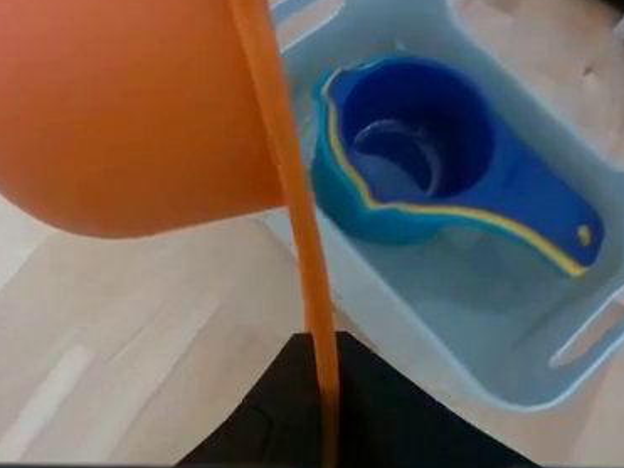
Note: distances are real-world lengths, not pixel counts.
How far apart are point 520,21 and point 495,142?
153 millimetres

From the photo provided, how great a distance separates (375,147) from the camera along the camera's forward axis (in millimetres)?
289

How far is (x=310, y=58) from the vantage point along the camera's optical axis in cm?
28.7

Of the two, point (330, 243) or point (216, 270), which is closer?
point (330, 243)

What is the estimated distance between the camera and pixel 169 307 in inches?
10.51

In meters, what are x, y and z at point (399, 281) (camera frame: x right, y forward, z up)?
(0.045, 0.287, -0.025)

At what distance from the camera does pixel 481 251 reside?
300 millimetres

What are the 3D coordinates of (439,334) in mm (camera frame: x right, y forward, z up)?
(64, 280, -51)

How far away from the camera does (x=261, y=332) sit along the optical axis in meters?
0.27

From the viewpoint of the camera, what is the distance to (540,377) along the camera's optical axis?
0.724 ft

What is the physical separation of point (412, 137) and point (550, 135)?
0.06 metres

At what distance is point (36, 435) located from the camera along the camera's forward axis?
0.24 meters

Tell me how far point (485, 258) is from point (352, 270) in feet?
0.36

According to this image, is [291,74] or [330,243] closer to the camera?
[330,243]

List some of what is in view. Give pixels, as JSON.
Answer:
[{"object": "orange cup", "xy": [96, 101]}]

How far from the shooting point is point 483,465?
5.9 centimetres

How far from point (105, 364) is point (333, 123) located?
0.16 meters

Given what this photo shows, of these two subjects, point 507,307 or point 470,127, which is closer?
point 470,127
